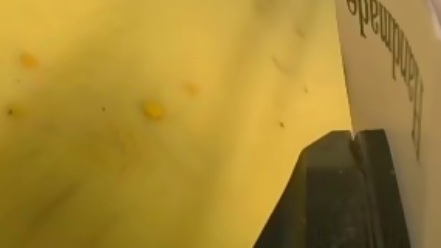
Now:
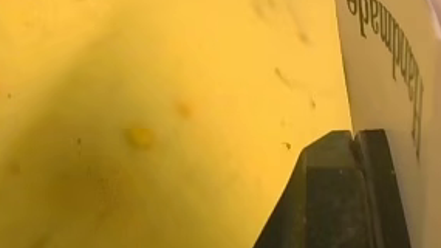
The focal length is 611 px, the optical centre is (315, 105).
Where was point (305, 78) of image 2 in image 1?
[300, 68]
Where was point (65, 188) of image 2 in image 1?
[92, 146]
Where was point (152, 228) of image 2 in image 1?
[163, 184]
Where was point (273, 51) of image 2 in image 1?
[271, 43]
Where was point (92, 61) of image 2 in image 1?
[114, 44]
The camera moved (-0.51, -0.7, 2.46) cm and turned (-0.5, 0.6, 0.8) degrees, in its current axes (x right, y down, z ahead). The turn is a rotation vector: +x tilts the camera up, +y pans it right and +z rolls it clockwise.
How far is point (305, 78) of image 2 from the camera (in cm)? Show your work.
Same point in image 1: (300, 68)
Lens distortion: small
With the camera's turn undone = (300, 68) rotated by (0.5, -0.6, -0.8) degrees = (293, 63)
Disparity in y = 63 - 78 = -15 px
Pixels from centre = 63 - 105 = -42 px
Depth = (focal length · move down - pixels from centre · move ahead) / disparity = (611 · (-0.7) - (-42) · 2.46) / (-15) = (-427.7 - (-103.32)) / (-15) = -324.38 / (-15) = 21.6 cm
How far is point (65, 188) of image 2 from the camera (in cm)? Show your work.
Same point in image 1: (92, 146)
Lens distortion: small
With the camera's turn undone = (92, 146) rotated by (0.5, -0.6, -0.8) degrees = (85, 144)
Disparity in y = 144 - 188 = -44 px
Pixels from centre = 144 - 105 = 39 px
Depth = (focal length · move down - pixels from centre · move ahead) / disparity = (611 · (-0.7) - 39 · 2.46) / (-44) = (-427.7 - 95.94) / (-44) = -523.64 / (-44) = 11.9 cm
